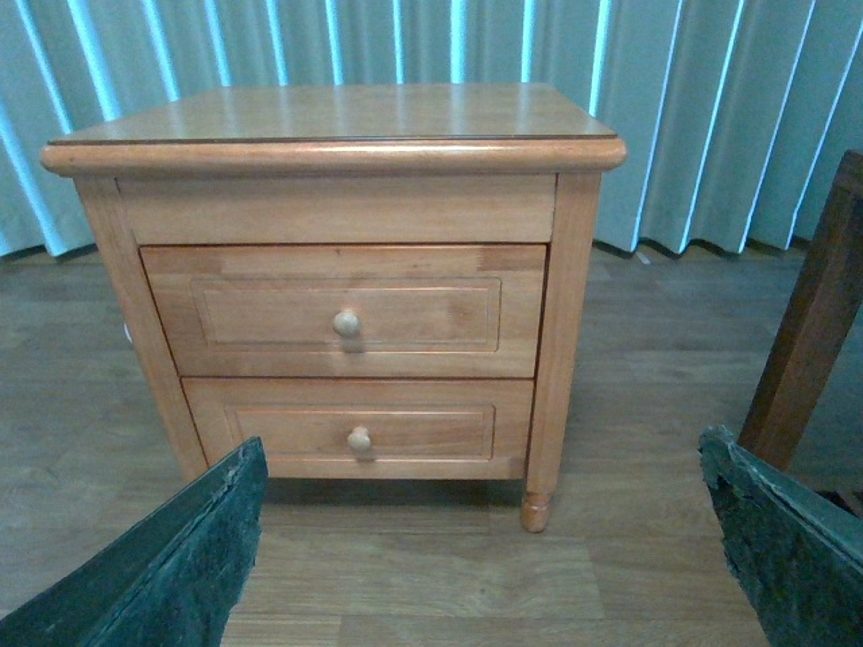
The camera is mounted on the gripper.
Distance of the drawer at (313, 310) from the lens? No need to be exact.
The estimated depth of the drawer at (313, 310) from the camera is 20 inches.

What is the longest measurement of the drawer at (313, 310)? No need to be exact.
End to end, the drawer at (313, 310) spans about 14 inches.

